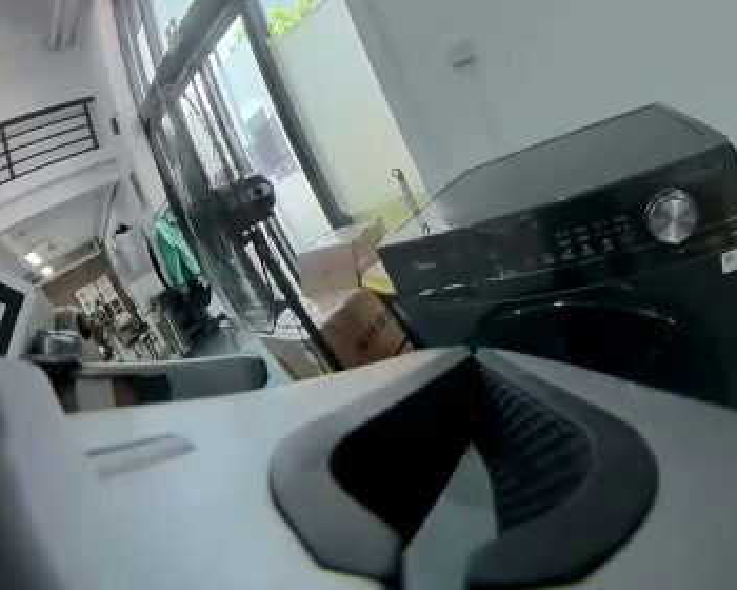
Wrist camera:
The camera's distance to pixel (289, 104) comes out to 186.9 cm.
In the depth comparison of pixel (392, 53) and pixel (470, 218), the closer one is pixel (470, 218).
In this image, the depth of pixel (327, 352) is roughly 119.9 cm.
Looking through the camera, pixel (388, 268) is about 60.3 cm away.
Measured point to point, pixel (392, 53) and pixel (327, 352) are 115.5 cm apart.
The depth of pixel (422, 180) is 127.3 cm.
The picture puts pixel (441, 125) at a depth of 107.7 cm.
